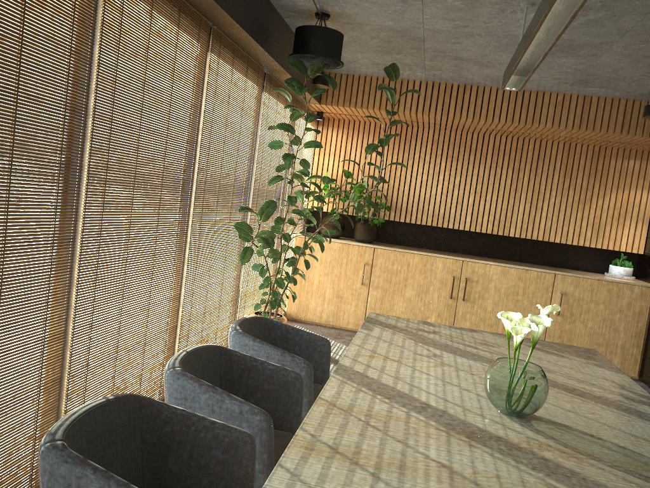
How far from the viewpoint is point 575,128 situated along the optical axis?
273 inches

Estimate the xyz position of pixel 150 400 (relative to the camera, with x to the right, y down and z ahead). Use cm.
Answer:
(-73, 65, 235)

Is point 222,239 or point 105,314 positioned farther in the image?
point 222,239

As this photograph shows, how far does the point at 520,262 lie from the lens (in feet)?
27.6

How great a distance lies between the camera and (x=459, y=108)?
7.16 m

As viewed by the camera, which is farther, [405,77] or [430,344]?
[405,77]

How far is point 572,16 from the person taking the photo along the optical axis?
9.16ft

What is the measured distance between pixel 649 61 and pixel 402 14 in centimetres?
243

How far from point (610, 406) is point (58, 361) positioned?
9.87ft

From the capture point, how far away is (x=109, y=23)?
10.2 feet

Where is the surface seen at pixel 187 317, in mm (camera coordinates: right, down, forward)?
(-1165, 622, 4774)

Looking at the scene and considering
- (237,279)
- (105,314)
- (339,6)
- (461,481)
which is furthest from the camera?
(237,279)

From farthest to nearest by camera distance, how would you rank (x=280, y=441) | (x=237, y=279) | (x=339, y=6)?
(x=237, y=279)
(x=339, y=6)
(x=280, y=441)

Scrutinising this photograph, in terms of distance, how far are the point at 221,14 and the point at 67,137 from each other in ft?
5.47

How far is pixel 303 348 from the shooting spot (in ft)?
13.4

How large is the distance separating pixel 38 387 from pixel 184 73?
2338 mm

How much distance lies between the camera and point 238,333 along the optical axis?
3.60 m

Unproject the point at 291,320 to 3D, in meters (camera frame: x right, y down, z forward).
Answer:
(-0.49, 1.13, 8.28)

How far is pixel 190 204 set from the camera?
15.0 feet

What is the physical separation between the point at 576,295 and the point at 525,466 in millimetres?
5990

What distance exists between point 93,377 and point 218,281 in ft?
6.52

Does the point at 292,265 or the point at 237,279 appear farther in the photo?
the point at 292,265

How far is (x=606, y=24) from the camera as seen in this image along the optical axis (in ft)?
14.7
